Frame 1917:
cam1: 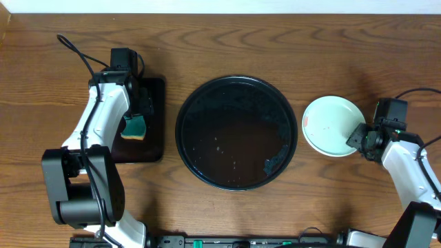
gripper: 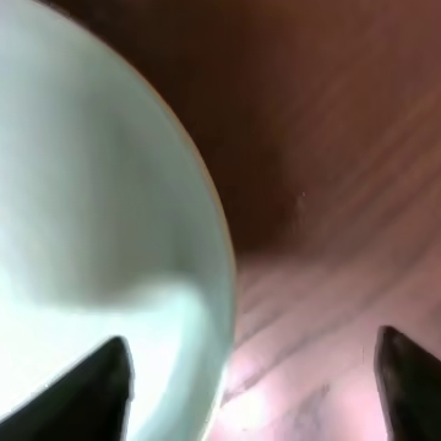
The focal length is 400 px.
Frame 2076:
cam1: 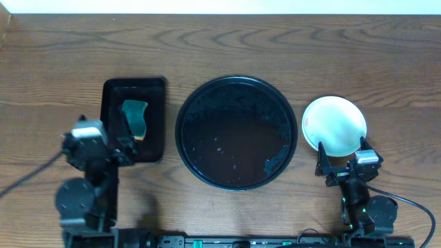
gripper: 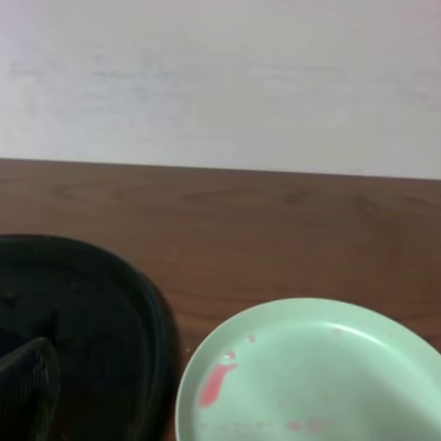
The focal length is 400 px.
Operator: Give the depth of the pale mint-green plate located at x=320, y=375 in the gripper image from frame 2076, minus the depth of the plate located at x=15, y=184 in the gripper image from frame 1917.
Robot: 15.9 centimetres
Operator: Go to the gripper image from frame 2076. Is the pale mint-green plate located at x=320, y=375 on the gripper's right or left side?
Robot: right
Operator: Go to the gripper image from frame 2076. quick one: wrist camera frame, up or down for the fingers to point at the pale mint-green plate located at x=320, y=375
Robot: down
